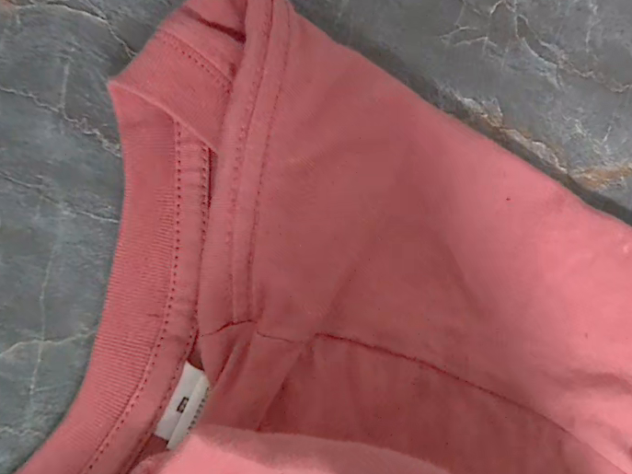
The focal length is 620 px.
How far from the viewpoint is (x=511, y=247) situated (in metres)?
0.23

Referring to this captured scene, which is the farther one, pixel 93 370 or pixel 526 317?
pixel 526 317

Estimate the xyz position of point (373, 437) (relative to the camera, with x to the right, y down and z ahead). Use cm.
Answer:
(2.2, 6.6, 21.5)

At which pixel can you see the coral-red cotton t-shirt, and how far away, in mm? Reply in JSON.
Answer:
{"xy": [568, 317], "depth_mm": 231}

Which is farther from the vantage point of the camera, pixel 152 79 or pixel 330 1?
pixel 330 1

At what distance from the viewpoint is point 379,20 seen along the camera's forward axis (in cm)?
22.7

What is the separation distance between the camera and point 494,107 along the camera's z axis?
0.768 ft

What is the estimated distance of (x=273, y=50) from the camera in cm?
19.5

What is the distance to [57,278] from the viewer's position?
0.21 m

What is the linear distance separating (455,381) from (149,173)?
12.3 cm

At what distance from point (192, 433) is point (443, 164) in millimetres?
117

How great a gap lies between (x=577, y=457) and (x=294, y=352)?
123 millimetres

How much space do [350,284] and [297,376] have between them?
34mm

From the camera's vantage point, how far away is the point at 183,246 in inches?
8.22

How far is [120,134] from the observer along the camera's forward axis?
21.0 cm

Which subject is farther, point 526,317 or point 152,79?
point 526,317

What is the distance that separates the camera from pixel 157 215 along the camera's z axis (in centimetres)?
20.9

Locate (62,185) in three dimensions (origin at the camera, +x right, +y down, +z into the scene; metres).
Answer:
(-0.075, -0.014, 0.213)
